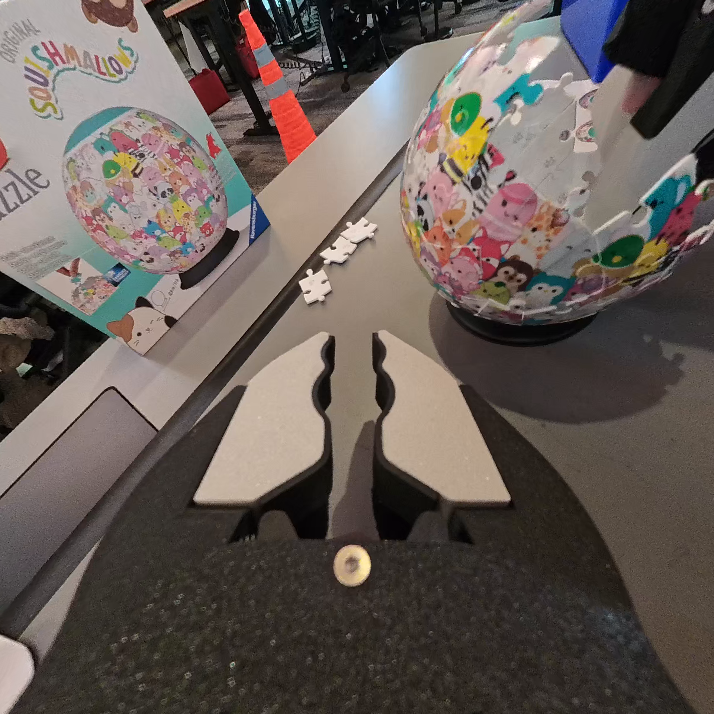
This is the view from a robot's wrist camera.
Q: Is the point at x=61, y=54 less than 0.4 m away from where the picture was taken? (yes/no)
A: yes
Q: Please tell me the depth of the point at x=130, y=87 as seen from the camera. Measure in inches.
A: 8.3 in
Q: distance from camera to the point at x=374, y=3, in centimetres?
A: 191.7 cm
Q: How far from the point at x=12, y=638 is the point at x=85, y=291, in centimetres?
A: 22.0 cm
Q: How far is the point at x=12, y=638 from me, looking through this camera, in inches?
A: 6.8 in
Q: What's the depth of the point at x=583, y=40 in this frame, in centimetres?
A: 29.3 cm
